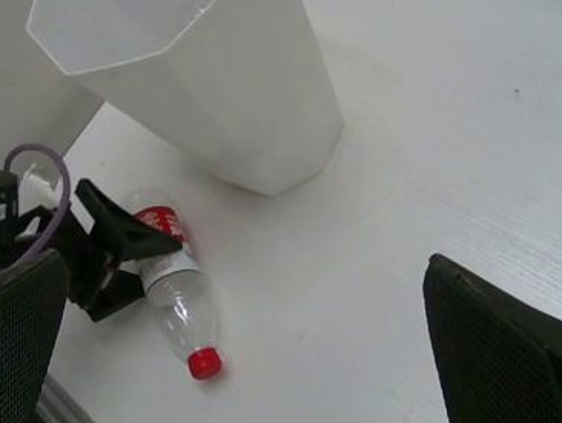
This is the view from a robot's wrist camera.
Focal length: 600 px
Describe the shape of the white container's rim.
The rim is polygonal, with straight edges meeting at angled corners.

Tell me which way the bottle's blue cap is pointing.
The bottle's cap is red, not blue, and it points toward the bottom of the photo.

Please estimate the fingertips' distance from the bin located at <237, 113>. Give it in inches.
14.8

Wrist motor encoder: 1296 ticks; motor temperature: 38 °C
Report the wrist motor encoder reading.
The wrist motor encoder reads 1296 ticks.

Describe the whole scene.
A clear plastic bottle with a red cap and a red and white label lies on a white surface, with a black gripper at its side. A white, angular-sided container stands behind it. Dark mesh-textured parts show at the left and right edges of the photo.

